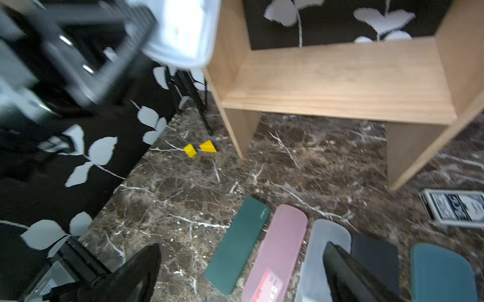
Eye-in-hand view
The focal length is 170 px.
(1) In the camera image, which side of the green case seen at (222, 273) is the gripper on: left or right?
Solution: right
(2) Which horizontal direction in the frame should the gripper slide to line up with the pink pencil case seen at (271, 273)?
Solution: right
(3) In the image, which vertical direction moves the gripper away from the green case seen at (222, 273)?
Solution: up
